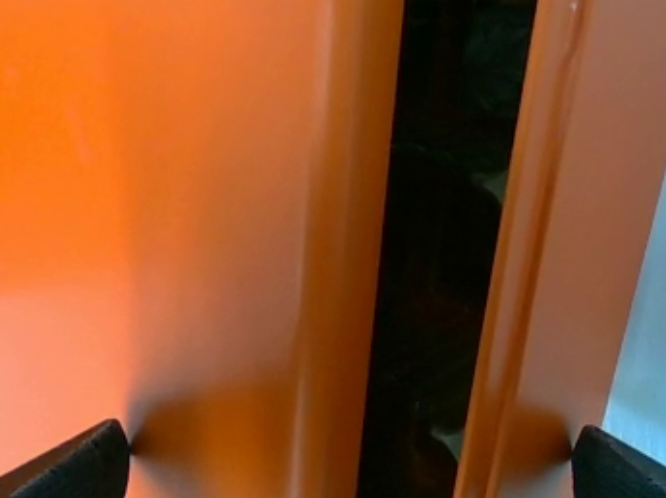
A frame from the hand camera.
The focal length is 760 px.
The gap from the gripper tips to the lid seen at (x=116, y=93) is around 0.08 m.
